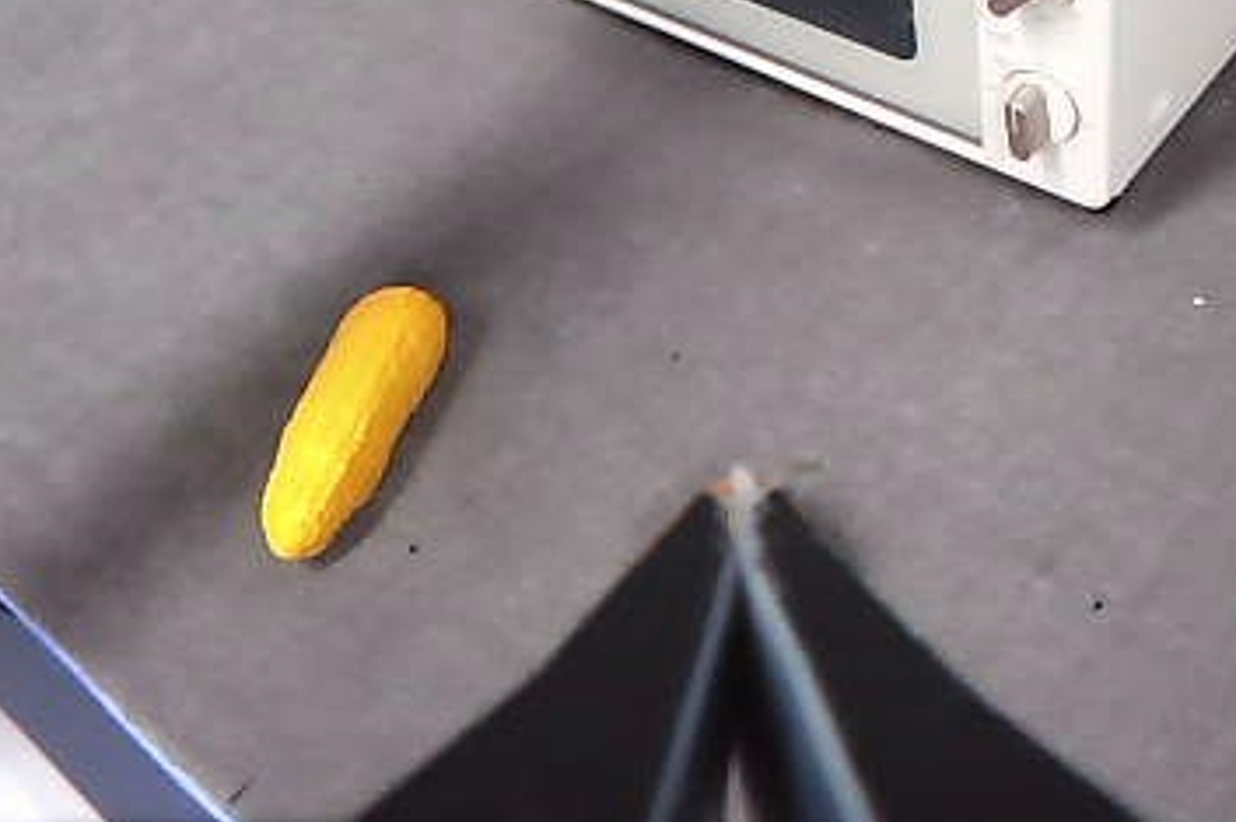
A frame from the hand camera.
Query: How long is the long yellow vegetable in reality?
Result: That's around 13cm.
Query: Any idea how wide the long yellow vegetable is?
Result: 5cm, roughly.
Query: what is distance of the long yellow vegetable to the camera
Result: Maybe 66cm.
